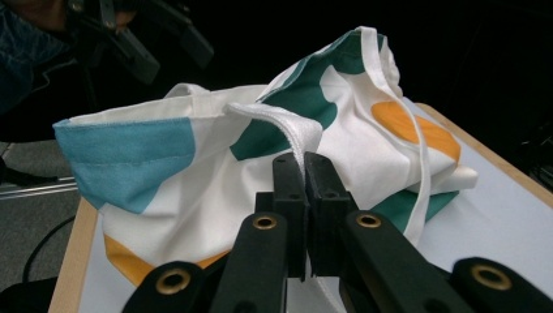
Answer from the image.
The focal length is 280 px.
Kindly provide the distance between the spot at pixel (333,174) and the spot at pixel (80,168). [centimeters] Approximately 15.1cm.
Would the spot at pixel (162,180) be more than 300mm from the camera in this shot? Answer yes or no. No.
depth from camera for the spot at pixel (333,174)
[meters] I'd say 0.092m.
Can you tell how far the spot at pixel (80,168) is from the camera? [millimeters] 164mm or so.
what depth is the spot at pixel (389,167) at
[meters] 0.216m from the camera.
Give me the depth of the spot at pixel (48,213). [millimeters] Approximately 1078mm.
